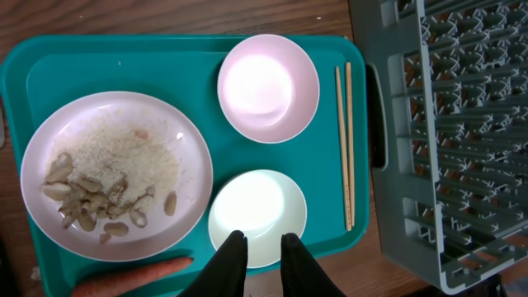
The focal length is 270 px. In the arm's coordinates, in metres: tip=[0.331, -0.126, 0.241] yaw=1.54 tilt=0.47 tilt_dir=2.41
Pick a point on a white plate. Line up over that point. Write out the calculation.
White plate: pixel (147, 240)
Where the gripper would land: (201, 158)
Error right in the picture ≈ -0.063 m
Error up in the picture ≈ -0.096 m
Picture right, in the arm's axes = (cos(yaw), sin(yaw)) = (cos(1.54), sin(1.54)) = (0.031, 1.000)
Picture up, in the arm's axes = (-sin(yaw), cos(yaw)) = (-1.000, 0.031)
Move = error right × picture right + error up × picture up = -0.063 × (0.031, 1.000) + (-0.096) × (-1.000, 0.031) = (0.094, -0.066) m
New position = tip + move = (0.331, -0.126) + (0.094, -0.066) = (0.425, -0.192) m
Distance to move = √(0.094² + (-0.066)²) = 0.115 m
Lined up to begin with (within 0.02 m)? 0.115 ≥ 0.02, so no
